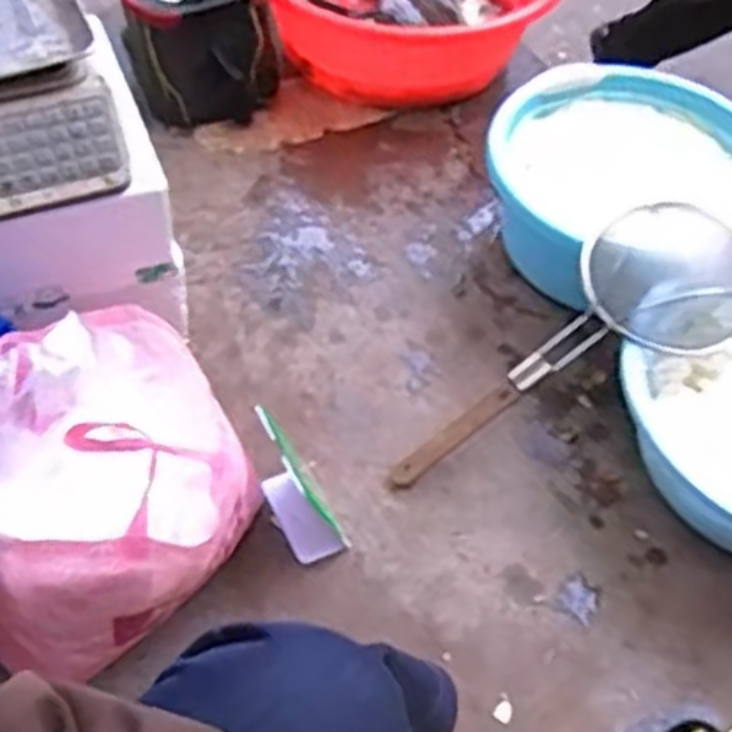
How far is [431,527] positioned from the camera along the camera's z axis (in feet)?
3.42

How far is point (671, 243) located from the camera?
108.3 cm

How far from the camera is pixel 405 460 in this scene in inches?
42.11

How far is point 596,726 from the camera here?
916mm

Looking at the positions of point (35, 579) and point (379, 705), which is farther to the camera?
point (35, 579)

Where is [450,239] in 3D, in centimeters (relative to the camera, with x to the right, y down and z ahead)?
(11.1, -16.8, 132.0)

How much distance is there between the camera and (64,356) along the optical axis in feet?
2.48

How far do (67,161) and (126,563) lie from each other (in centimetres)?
38.9

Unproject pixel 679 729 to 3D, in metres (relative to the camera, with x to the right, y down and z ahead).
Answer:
(0.252, 0.294, 0.800)

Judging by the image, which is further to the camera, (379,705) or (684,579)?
(684,579)

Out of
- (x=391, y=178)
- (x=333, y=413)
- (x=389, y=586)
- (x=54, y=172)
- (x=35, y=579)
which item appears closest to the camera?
(x=35, y=579)

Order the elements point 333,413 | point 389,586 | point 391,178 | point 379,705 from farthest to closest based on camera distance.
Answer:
1. point 391,178
2. point 333,413
3. point 389,586
4. point 379,705

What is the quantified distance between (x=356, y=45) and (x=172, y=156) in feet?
1.03

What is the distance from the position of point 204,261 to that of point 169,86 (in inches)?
11.34

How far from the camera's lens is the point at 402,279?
1261 millimetres

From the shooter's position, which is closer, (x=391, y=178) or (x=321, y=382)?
(x=321, y=382)

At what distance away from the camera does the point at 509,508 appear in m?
1.06

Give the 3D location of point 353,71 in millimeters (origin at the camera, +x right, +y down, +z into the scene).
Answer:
(-19, -427, 1435)

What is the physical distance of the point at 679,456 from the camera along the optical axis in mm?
1042

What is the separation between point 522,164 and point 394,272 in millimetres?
207

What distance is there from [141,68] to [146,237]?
1.508ft

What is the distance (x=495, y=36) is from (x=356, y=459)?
0.68 metres

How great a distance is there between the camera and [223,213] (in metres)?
1.31
